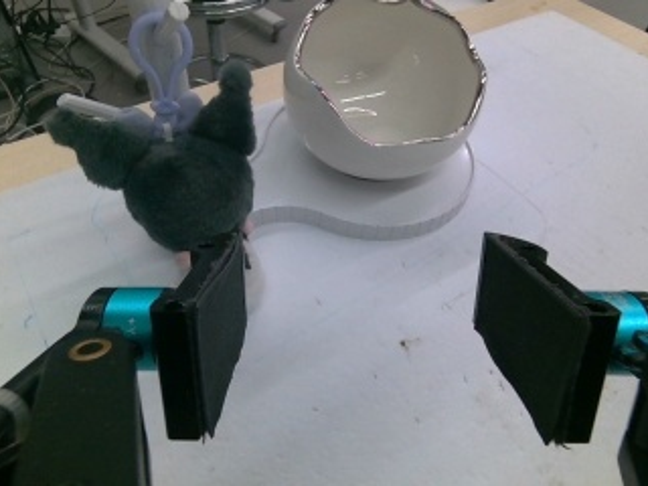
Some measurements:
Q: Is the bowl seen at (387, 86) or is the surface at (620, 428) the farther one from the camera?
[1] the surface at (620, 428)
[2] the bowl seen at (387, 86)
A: [2]
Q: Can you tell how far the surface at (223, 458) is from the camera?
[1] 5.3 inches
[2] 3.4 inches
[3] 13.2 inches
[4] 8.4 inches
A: [4]
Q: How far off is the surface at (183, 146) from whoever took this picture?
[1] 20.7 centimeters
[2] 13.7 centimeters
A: [1]
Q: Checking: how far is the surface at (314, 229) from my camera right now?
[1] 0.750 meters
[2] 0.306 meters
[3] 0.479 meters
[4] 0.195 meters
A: [2]
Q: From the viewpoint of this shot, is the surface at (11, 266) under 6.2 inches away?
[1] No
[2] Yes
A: [1]
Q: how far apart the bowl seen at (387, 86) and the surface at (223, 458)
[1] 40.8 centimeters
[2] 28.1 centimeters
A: [2]
